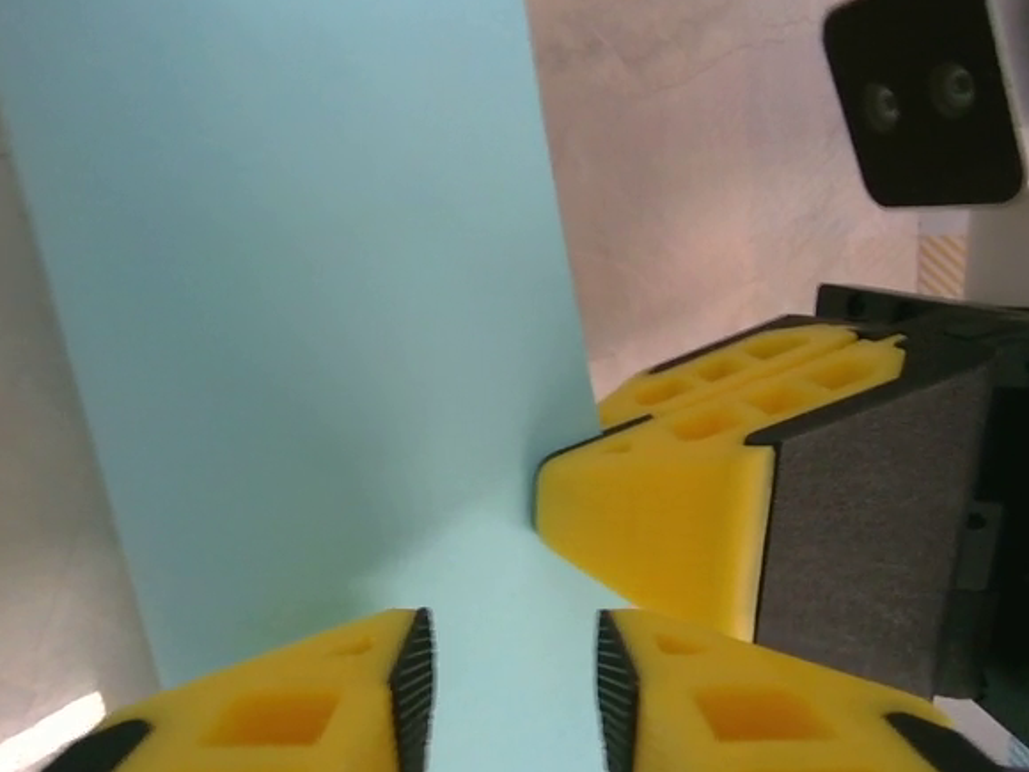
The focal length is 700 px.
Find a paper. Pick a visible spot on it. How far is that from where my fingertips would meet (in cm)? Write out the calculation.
Where the fingertips would meet: at (513, 644), depth ≈ 9.3 cm
Paper: at (282, 164), depth ≈ 10.4 cm
Ahead = object depth − fingertip depth = 10.4 − 9.3 = 1.1 cm
Right of the fingertips ≈ -3.4 cm
Down from the fingertips ≈ -6.8 cm
Distance = √(ahead² + right² + down²) = √(1.1² + (-3.4)² + (-6.8)²) = 7.7 cm
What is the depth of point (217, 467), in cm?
10.7
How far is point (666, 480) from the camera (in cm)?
10.3
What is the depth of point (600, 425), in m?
0.13
